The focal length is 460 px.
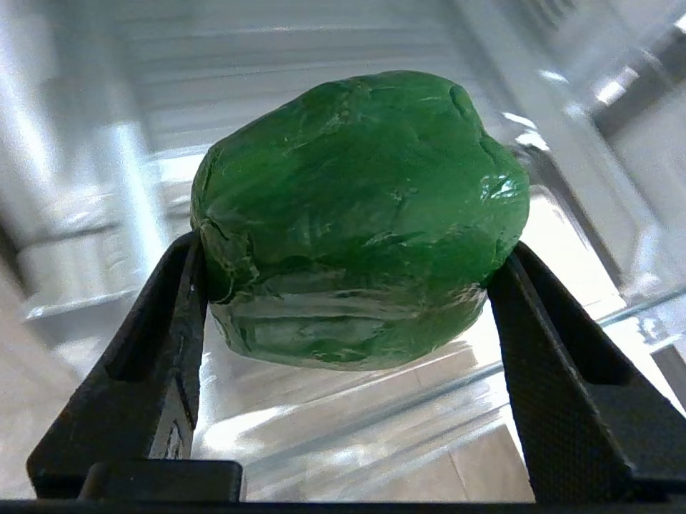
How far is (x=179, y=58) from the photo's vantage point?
39.6cm

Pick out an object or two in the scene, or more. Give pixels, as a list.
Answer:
- clear ribbed drawer (87,271)
- shiny green pepper (358,213)

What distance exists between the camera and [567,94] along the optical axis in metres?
0.47

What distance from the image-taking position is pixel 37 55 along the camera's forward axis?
29.3 centimetres

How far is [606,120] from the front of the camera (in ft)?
1.53

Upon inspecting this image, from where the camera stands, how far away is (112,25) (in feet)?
1.10

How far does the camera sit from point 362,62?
0.46 m

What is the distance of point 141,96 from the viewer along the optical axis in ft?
1.30
